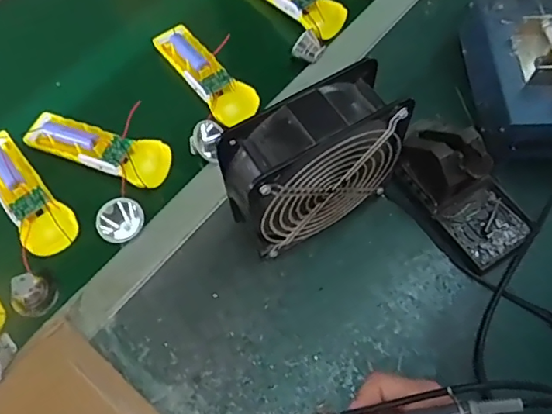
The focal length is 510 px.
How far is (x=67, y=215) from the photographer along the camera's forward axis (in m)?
0.481

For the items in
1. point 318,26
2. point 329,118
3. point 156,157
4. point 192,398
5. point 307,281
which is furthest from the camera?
point 318,26

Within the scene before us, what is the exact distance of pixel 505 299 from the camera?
43.0 centimetres

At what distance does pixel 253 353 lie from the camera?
16.98 inches

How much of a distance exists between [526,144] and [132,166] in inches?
14.65

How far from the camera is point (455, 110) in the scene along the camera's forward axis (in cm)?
53.9

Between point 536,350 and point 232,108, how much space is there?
0.369m

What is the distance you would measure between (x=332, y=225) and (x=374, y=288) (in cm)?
7.0

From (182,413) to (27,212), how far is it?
0.242 metres

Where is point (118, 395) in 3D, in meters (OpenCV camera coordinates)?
(-0.128, 0.153, 0.410)

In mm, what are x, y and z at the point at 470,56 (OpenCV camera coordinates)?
(200, -155, 519)

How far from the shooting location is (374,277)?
0.455 metres

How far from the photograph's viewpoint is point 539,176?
18.72 inches

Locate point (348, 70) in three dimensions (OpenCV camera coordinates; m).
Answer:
(0.055, -0.104, 0.385)

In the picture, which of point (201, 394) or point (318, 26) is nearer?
point (201, 394)

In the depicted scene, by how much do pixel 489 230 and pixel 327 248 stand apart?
146 millimetres

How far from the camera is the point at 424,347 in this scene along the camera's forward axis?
420 millimetres

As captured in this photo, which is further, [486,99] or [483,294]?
[486,99]

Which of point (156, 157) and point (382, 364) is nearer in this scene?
point (382, 364)

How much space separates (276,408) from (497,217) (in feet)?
0.845

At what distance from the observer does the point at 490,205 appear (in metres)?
0.466

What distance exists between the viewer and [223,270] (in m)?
0.472

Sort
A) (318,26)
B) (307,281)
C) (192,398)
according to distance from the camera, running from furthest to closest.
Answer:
(318,26), (307,281), (192,398)
